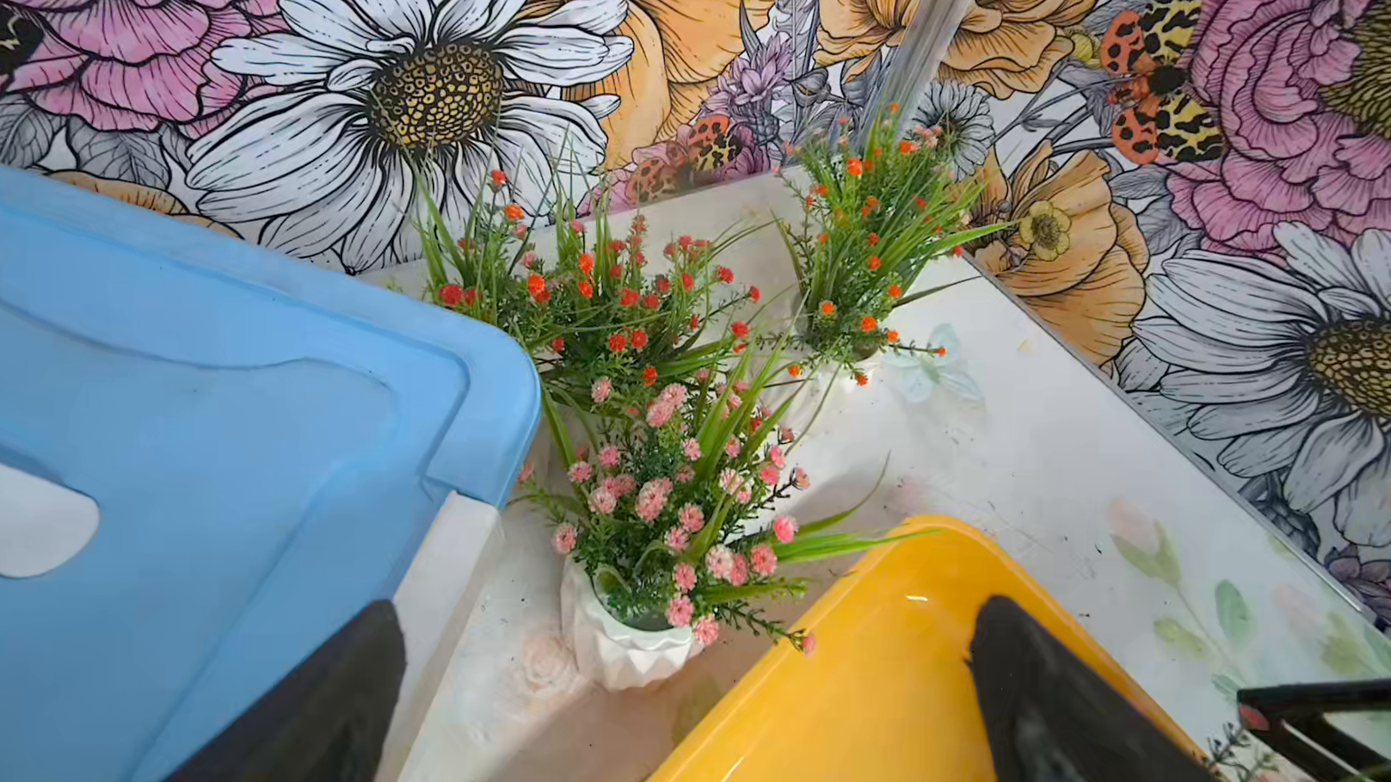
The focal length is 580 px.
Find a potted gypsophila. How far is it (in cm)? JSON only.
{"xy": [882, 203], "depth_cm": 47.5}
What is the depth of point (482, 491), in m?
0.21
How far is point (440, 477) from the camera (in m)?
0.21
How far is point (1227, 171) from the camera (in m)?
0.53
